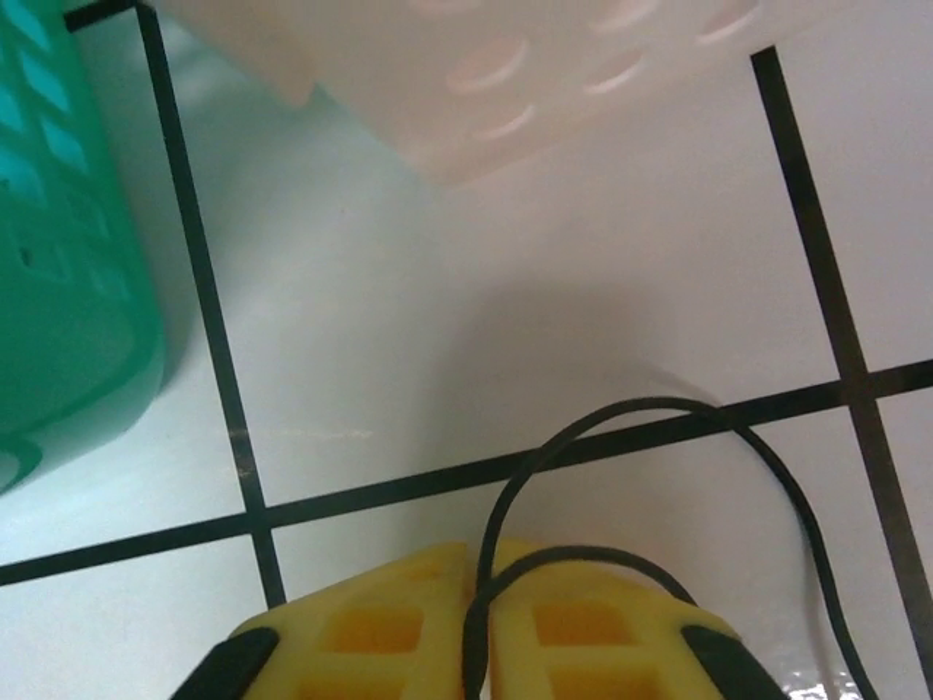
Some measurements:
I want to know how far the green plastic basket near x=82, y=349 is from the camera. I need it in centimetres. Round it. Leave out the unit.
8
